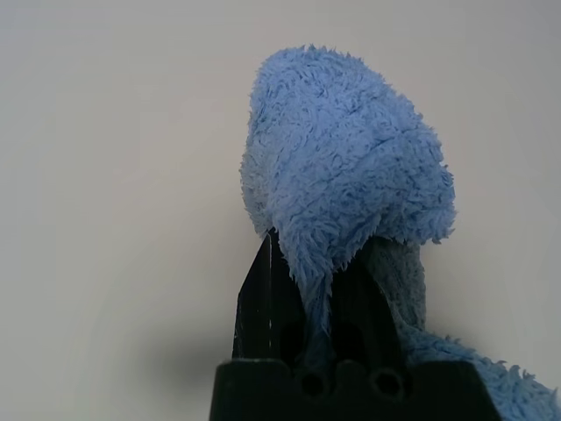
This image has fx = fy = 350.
Q: Find the light-blue terry rag and give the pixel.
A: (x=347, y=175)
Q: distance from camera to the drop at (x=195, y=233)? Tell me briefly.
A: I don't see a drop.
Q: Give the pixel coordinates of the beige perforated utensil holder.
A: I can't answer that: there isn't a beige perforated utensil holder in the photo.
